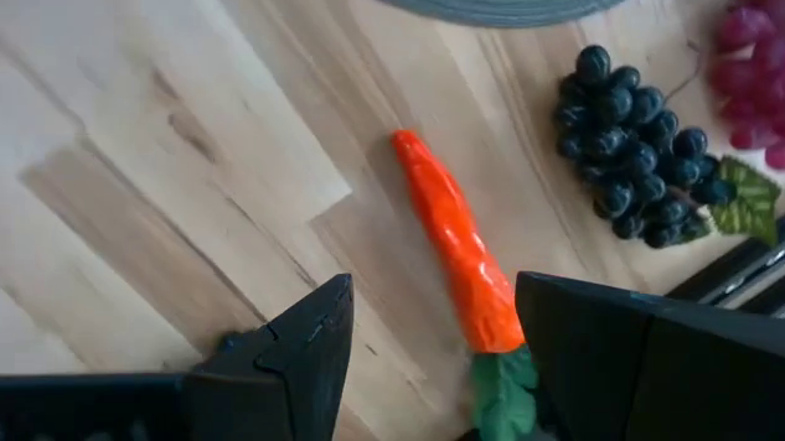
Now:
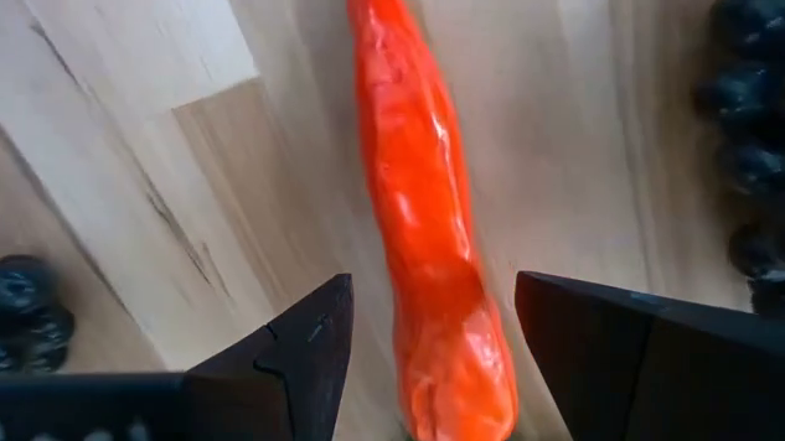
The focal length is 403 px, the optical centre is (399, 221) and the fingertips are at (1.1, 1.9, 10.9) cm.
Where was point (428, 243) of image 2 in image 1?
[465, 248]
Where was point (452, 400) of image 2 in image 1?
[497, 321]
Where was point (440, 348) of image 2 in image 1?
[485, 297]
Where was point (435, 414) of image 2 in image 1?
[491, 331]
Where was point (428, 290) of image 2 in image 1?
[472, 270]
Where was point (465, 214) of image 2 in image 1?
[477, 231]
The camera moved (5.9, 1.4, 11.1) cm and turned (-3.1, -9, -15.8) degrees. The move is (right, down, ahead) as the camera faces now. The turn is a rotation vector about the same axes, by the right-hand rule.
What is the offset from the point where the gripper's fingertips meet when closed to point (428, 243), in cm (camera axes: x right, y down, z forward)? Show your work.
Same point in image 1: (465, 248)
Lens distortion: small
With the camera's turn undone = (465, 248) rotated by (3.1, 9, 15.8) degrees = (524, 253)
Shift in x = 524 - 428 = 96 px
Pixels from centre = 524 - 399 = 125 px
Depth = (focal length * move right - pixels from centre * move ahead) / shift = (403 * 5.9 - 125 * 11.1) / 96 = (2377.7 - 1387.5) / 96 = 990.2 / 96 = 10.3 cm
Right of the camera = (x - centre x) * depth / focal length = (428 - 399) * 10.3 / 403 = 0.7 cm
Down from the camera = (y - centre y) * depth / focal length = (243 - 221) * 10.3 / 403 = 0.6 cm
From the fingertips = (right, down, depth) - fingertips = (0.7, 0.6, 10.3) - (1.1, 1.9, 10.9) = (-0.4, -1.3, -0.6) cm
Between the fingers? maybe
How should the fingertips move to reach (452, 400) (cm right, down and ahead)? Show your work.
Same point in image 1: (497, 321)
Lens distortion: small
With the camera's turn undone = (497, 321) rotated by (3.1, 9, 15.8) degrees = (535, 335)
Shift in x = 535 - 452 = 83 px
Pixels from centre = 535 - 399 = 136 px
Depth = (focal length * move right - pixels from centre * move ahead) / shift = (403 * 5.9 - 136 * 11.1) / 83 = (2377.7 - 1509.6) / 83 = 868.1 / 83 = 10.5 cm
Right of the camera = (x - centre x) * depth / focal length = (452 - 399) * 10.5 / 403 = 1.4 cm
Down from the camera = (y - centre y) * depth / focal length = (400 - 221) * 10.5 / 403 = 4.7 cm
From the fingertips = (right, down, depth) - fingertips = (1.4, 4.7, 10.5) - (1.1, 1.9, 10.9) = (0.3, 2.8, -0.4) cm
Between the fingers? no
